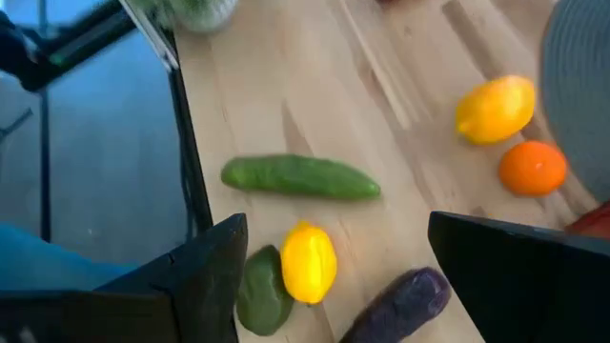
What would you say the width of the yellow lemon at (494, 112) is? Something like 63 millimeters.
